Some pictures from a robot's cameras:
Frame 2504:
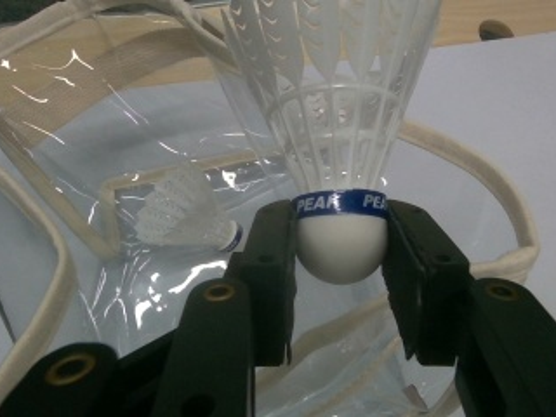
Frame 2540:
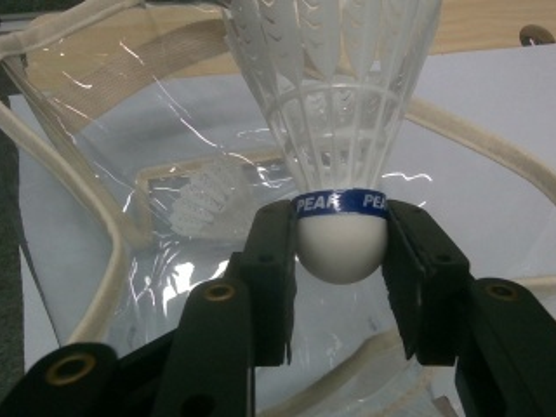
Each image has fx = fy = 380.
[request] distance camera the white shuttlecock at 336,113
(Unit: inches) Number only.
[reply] 3.7
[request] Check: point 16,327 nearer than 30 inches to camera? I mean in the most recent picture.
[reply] no
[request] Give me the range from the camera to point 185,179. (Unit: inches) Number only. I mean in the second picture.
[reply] 12.4
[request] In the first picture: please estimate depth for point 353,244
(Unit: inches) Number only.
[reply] 3.7
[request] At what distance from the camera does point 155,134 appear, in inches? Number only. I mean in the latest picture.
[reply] 12.8
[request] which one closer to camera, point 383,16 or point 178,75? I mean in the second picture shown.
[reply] point 383,16
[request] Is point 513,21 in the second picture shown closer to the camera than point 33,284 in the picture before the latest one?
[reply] no
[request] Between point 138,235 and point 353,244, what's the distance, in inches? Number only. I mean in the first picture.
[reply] 8.3
